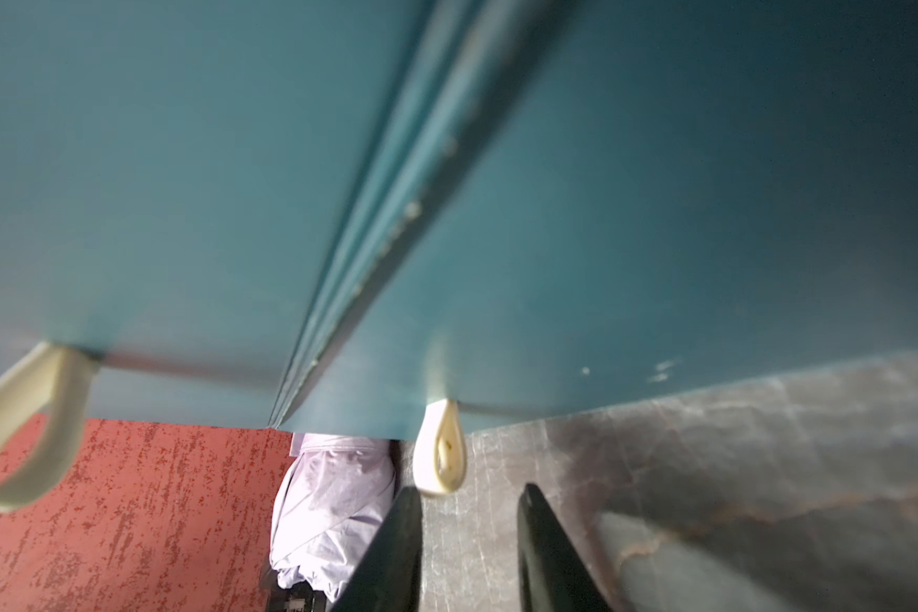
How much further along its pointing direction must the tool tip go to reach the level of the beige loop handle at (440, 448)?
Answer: 0.7cm
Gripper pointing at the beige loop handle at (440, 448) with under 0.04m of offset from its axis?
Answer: yep
